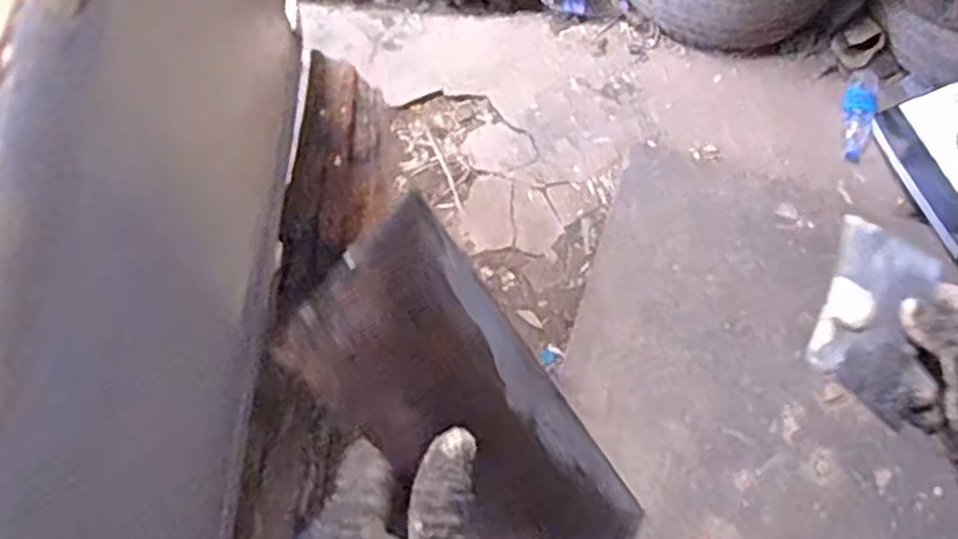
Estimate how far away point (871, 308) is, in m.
0.493
